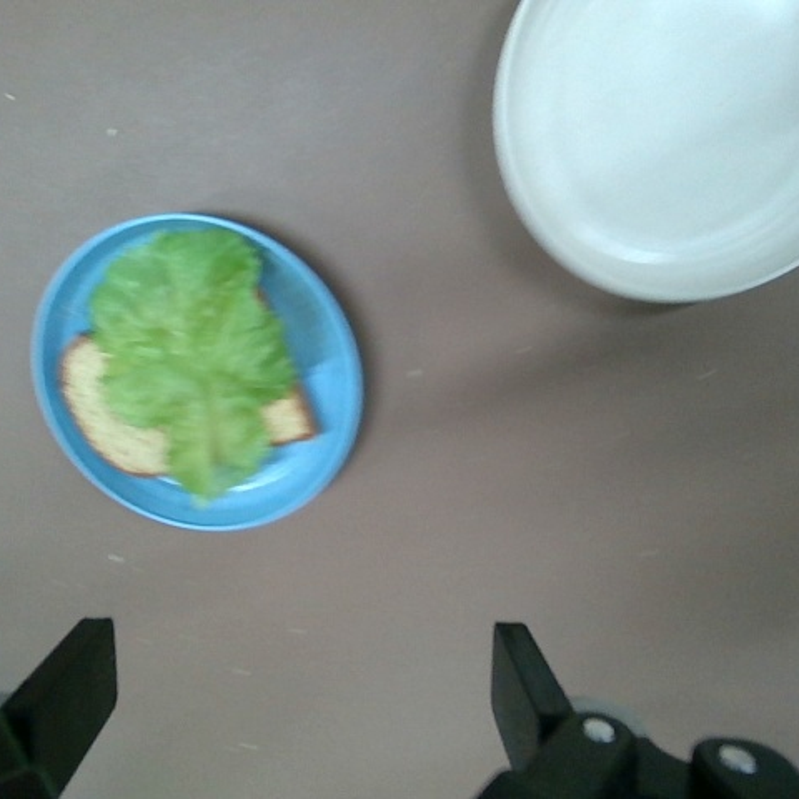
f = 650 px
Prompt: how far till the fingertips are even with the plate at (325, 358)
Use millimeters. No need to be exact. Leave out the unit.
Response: 222

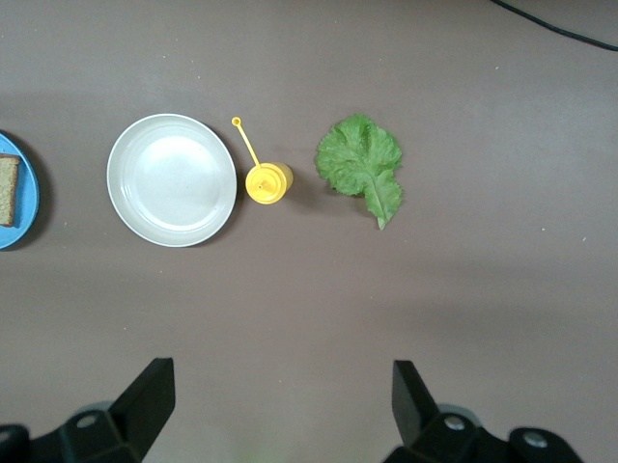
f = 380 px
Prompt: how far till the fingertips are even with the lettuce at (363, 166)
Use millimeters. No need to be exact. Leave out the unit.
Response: 402

